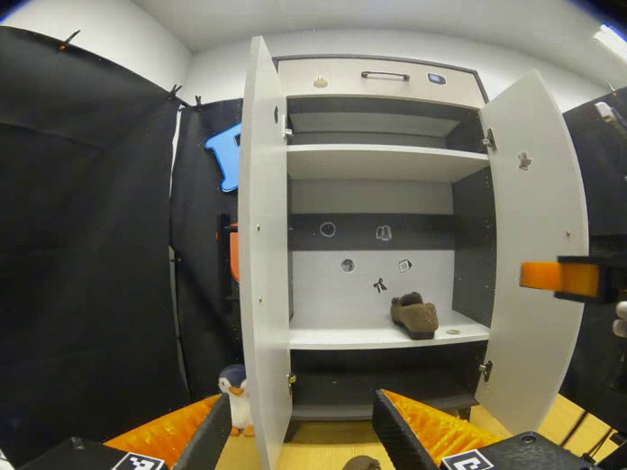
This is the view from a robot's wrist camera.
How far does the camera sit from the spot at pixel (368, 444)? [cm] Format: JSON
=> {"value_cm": 48.1}
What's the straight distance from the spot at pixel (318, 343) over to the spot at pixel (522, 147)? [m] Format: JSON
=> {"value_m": 0.606}
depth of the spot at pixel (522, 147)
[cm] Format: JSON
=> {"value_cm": 42.4}
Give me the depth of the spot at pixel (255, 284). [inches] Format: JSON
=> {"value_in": 12.5}
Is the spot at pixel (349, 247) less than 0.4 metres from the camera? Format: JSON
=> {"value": false}
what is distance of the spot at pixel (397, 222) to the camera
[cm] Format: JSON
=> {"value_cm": 85.1}
